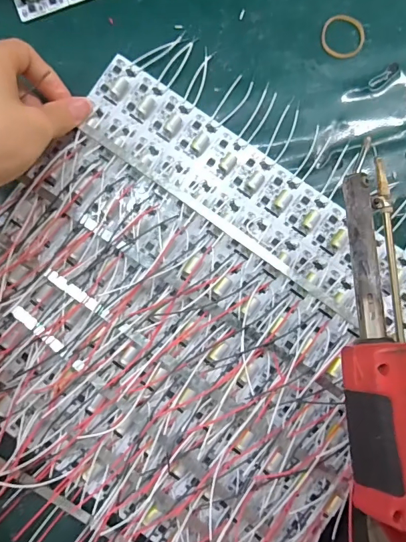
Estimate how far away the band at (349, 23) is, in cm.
28.9
